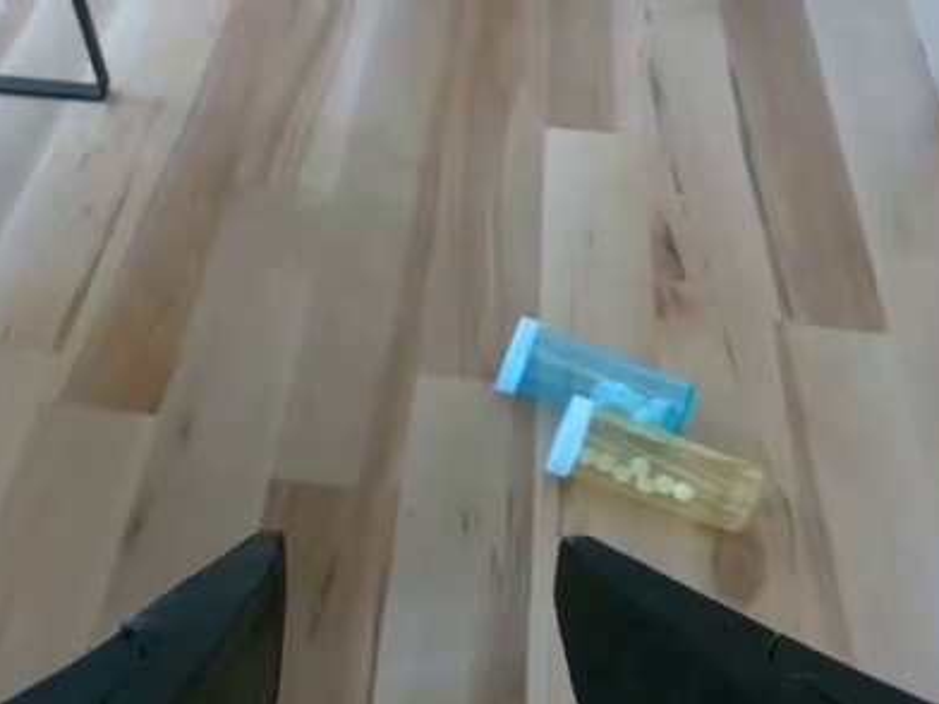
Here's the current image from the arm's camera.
**What's the left-right separation from the fingertips to the teal bottle at x=595, y=379, in millimetres? Roughly is fine. Count right as positive.**
66

**left or right for the yellow bottle at x=664, y=470**
right

**What is the distance between the camera and the teal bottle at x=595, y=379, in millimetres? Roughly is fine.**
259

